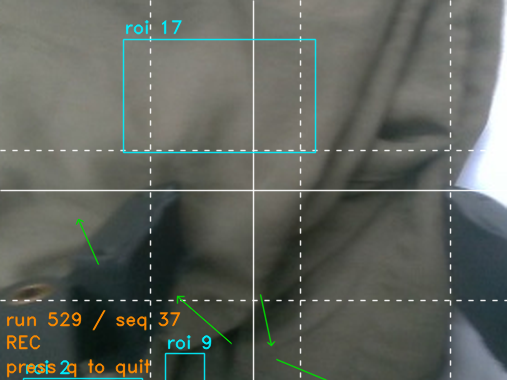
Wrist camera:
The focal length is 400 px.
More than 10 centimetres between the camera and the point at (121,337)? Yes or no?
No

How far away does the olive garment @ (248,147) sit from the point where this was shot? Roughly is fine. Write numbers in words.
Eleven centimetres

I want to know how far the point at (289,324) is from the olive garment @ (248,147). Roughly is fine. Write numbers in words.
Five centimetres

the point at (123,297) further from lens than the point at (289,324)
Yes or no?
No

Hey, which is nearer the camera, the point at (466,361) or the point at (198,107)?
The point at (466,361)

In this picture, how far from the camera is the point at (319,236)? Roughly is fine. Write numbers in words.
Ten centimetres

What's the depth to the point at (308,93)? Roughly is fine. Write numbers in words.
Ten centimetres

